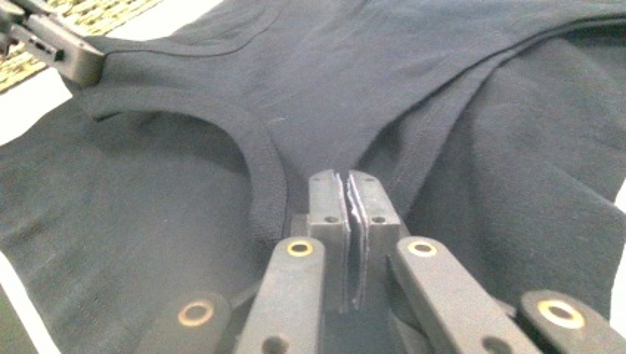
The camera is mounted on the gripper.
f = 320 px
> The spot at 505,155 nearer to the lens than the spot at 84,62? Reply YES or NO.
YES.
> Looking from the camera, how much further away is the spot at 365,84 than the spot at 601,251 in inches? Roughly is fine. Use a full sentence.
Subtracting the depth of the spot at 601,251 from that of the spot at 365,84 gives 4 inches.
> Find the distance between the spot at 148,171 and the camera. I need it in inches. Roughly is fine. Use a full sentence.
Relative to the camera, the spot at 148,171 sits at a depth of 8 inches.
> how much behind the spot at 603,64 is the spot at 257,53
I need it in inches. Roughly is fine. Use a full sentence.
The spot at 257,53 sits deeper in the scene than the spot at 603,64, by 3 inches.
